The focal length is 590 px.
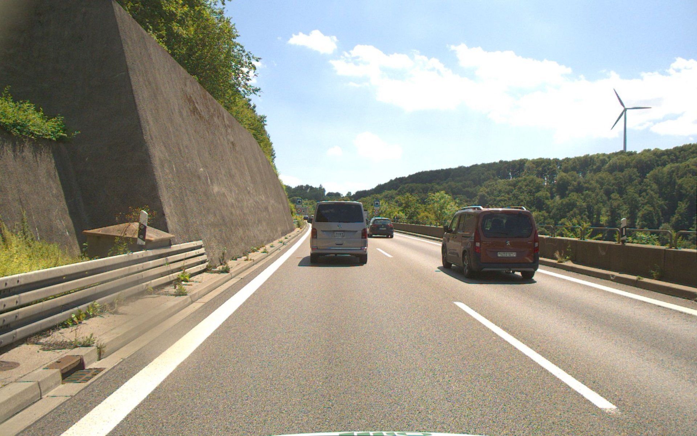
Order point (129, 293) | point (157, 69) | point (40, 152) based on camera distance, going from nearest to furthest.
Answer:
point (129, 293), point (40, 152), point (157, 69)

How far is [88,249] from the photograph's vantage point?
34.0ft

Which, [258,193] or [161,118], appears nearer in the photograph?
[161,118]

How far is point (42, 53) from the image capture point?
11493 millimetres

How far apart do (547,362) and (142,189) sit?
354 inches

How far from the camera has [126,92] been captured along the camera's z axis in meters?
12.4

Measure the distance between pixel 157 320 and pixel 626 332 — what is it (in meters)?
6.51

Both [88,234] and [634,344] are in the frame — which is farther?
[88,234]

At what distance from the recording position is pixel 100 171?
12088mm

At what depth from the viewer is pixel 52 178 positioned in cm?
1091

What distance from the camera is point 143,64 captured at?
13705mm

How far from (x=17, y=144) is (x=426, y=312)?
7.42 meters

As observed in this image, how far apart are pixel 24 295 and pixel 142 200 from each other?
6.35 metres

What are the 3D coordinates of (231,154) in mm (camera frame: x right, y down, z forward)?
(-5037, -2355, 24038)

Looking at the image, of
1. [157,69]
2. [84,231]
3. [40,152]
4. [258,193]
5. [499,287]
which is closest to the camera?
[40,152]

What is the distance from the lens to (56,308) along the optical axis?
6.57m

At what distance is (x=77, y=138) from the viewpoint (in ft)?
39.1

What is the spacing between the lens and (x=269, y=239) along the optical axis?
2914 centimetres

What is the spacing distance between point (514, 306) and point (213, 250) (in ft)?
27.7

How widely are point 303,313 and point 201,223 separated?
6.83 meters

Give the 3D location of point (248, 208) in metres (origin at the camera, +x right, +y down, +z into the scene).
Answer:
(-4.46, -0.25, 24.82)

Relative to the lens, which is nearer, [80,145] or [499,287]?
[80,145]

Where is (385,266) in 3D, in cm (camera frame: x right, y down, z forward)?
(97, 154, 1836)
